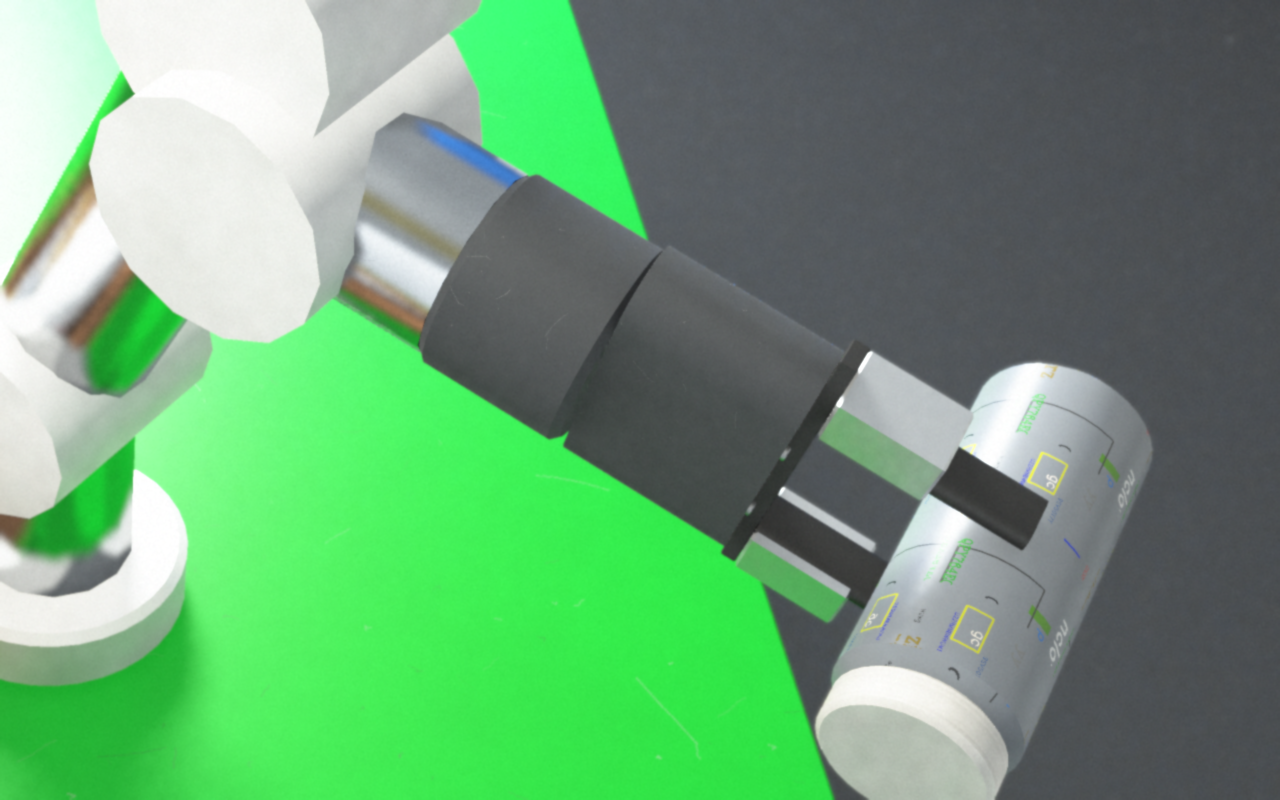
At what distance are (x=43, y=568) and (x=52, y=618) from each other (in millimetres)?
22

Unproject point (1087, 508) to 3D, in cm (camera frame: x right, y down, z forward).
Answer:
(14.0, 3.4, 62.6)

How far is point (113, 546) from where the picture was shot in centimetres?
86.5

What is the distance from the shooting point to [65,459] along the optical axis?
0.770 m

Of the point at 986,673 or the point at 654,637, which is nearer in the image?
the point at 986,673

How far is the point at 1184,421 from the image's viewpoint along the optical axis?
223.4 centimetres

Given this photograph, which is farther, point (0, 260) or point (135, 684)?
point (0, 260)

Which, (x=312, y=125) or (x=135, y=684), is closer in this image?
(x=312, y=125)

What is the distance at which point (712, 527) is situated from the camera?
65.6 cm

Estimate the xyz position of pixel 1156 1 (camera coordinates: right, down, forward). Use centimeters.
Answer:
(74.6, -57.6, 290.0)

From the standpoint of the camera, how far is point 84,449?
2.554ft

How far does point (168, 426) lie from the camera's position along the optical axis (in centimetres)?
99.6

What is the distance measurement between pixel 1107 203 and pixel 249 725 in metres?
1.839

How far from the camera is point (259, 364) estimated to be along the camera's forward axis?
1039mm

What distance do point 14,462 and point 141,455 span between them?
0.198m

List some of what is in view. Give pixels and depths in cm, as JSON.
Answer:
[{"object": "jar", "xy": [984, 600], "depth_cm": 59.3}]

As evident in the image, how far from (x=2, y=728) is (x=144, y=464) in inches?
6.52

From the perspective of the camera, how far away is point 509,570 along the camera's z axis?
3.187 feet
